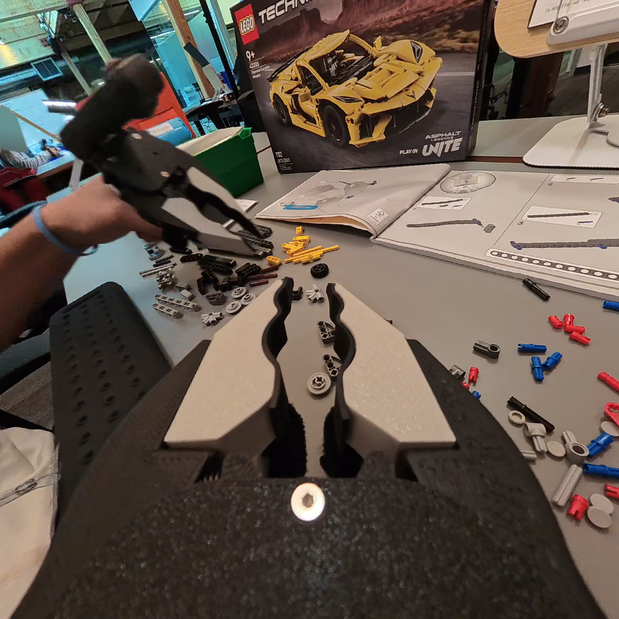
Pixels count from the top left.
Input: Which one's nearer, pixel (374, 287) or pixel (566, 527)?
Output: pixel (566, 527)
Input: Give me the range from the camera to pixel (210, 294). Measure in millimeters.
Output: 356
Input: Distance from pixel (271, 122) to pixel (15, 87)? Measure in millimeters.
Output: 7758
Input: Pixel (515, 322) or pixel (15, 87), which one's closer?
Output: pixel (515, 322)
